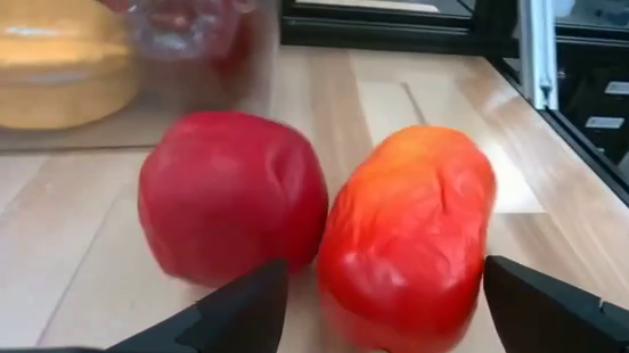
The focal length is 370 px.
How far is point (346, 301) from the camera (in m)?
0.10
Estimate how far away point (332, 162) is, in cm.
21.8
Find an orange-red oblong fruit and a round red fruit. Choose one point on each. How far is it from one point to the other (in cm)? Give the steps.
Orange-red oblong fruit: pixel (407, 246), depth ≈ 10.3 cm
Round red fruit: pixel (231, 195), depth ≈ 11.3 cm
Difference in the image plane ≈ 5.5 cm
Depth difference = 11.3 - 10.3 = 1.0 cm
Total distance = √(difference in the image plane² + depth difference²) = √(5.5² + 1.0²) = 5.6 cm
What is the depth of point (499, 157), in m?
0.24
